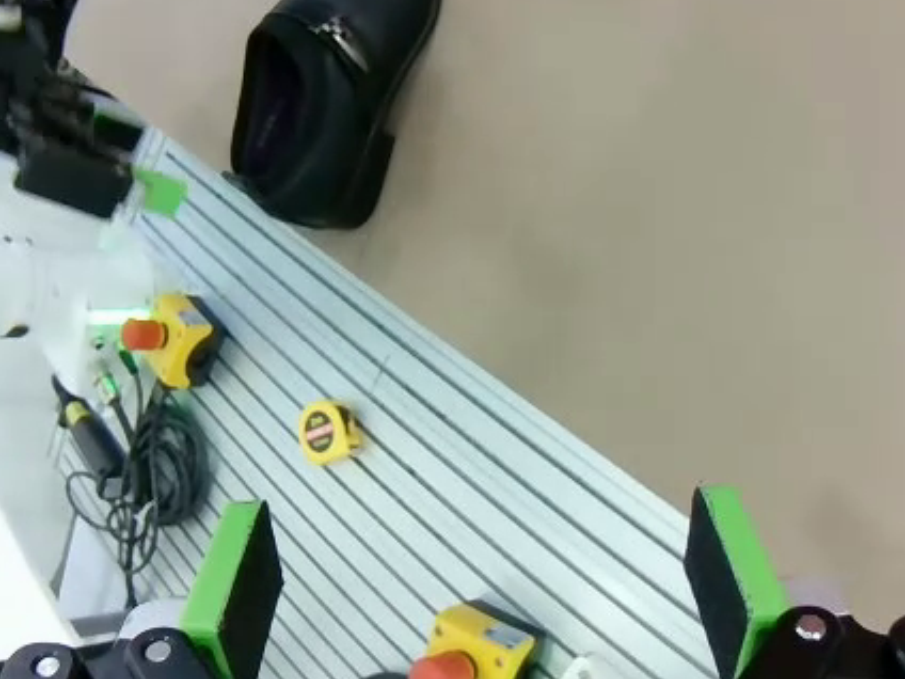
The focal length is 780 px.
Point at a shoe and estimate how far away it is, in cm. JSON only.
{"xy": [331, 50], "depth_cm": 46.6}
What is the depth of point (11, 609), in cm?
92.3
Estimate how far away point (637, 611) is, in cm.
53.7
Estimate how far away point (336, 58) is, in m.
0.47
